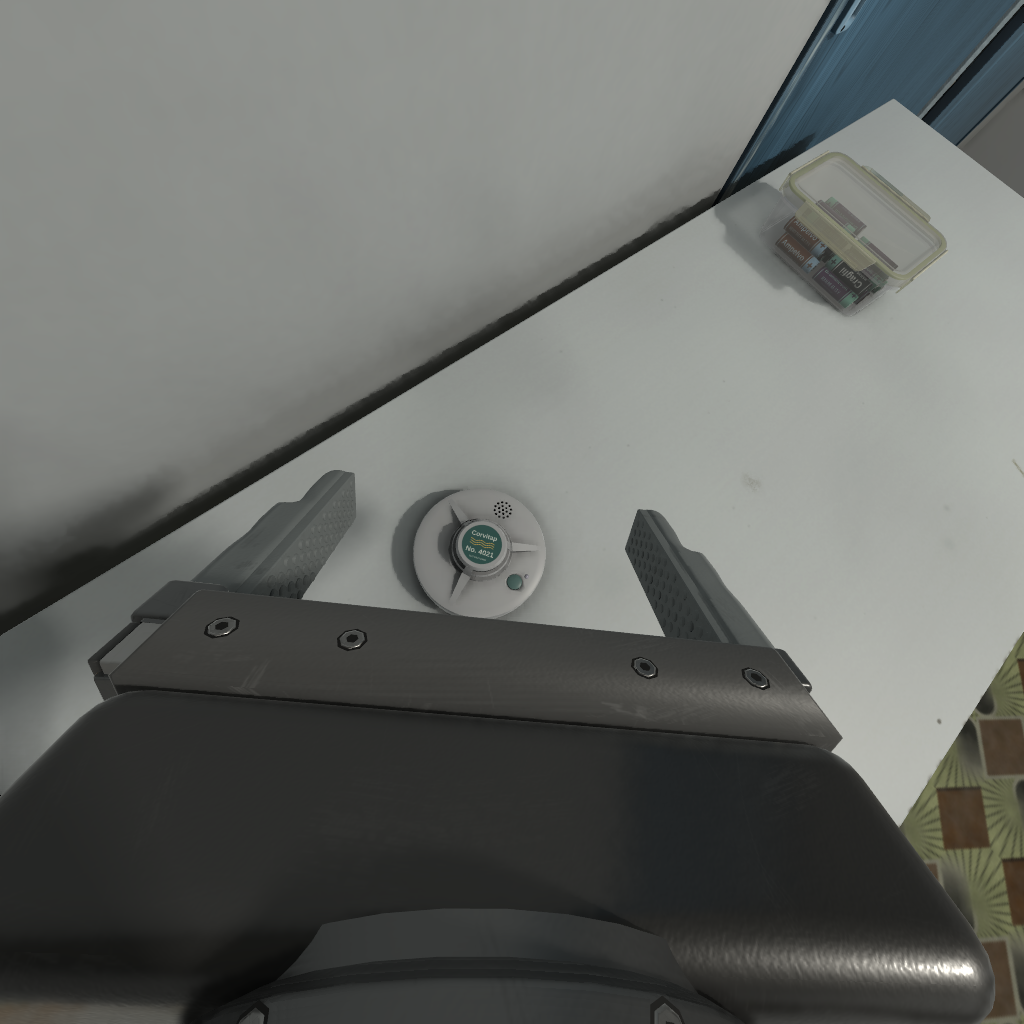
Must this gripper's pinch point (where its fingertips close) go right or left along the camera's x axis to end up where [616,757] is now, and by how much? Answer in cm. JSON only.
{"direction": "right", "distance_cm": 2.0}

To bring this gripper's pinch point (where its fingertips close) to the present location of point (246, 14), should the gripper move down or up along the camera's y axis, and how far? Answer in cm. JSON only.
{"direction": "up", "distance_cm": 20.6}

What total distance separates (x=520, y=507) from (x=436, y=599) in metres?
0.091

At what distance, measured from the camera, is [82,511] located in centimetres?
30.4

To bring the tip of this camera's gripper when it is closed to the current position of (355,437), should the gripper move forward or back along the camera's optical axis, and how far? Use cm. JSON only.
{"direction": "forward", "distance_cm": 17.0}

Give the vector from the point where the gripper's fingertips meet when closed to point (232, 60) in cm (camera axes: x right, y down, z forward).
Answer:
(-11.4, -19.5, 1.2)

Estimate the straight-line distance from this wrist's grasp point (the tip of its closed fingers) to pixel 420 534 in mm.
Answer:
144

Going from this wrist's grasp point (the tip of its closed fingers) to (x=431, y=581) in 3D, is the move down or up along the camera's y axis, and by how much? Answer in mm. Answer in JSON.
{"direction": "down", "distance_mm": 48}

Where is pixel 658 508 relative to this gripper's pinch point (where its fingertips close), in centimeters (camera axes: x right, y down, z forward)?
(13.1, -0.3, 18.3)

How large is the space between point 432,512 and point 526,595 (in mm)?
91

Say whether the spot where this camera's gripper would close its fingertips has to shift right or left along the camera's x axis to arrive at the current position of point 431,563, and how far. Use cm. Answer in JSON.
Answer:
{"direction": "left", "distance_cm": 5.1}

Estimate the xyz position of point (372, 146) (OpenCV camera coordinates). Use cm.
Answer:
(-8.2, -21.4, 23.8)

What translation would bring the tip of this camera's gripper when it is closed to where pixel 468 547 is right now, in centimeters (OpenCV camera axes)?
(-2.3, 2.4, 11.2)

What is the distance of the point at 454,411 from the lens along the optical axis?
352 mm

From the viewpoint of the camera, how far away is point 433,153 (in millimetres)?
265

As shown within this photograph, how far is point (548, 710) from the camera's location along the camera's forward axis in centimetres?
6.1

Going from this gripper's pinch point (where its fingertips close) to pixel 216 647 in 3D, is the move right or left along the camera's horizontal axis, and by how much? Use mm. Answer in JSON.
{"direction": "left", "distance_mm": 39}

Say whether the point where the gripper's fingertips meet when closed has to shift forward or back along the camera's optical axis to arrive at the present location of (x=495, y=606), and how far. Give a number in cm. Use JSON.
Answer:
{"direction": "forward", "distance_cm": 12.1}

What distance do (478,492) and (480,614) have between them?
0.295 feet

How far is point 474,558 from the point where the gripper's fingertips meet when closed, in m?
0.116
